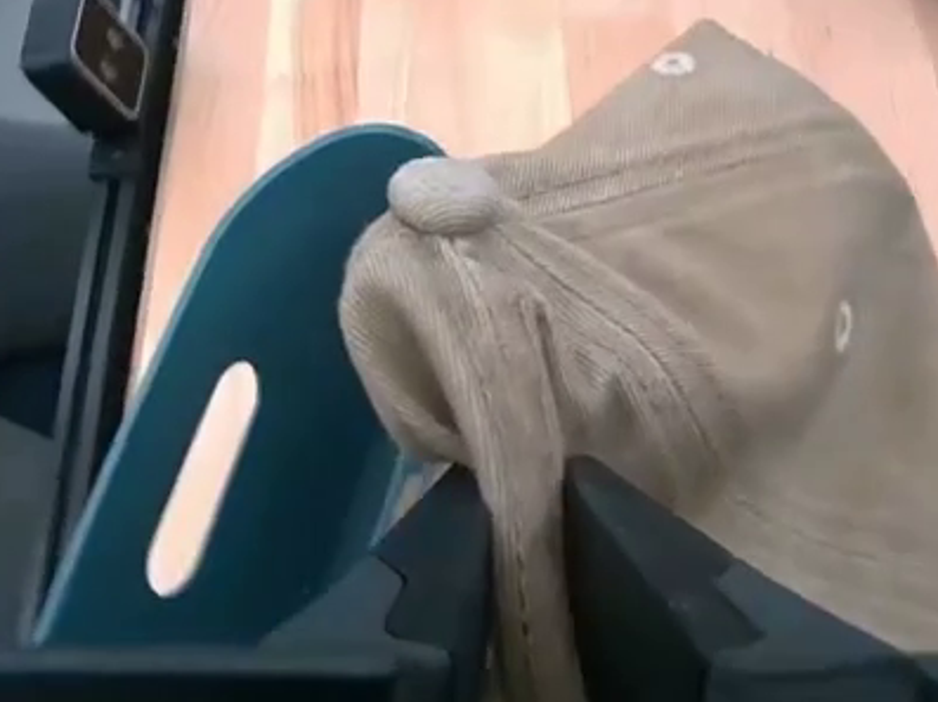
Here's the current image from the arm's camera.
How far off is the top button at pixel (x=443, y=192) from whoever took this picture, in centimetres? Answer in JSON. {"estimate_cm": 10.0}
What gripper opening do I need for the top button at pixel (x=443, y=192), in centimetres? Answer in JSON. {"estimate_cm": 1.5}
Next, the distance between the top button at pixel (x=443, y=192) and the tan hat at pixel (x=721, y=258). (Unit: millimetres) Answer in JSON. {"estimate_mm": 44}
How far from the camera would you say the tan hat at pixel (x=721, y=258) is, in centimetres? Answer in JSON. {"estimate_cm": 11.4}
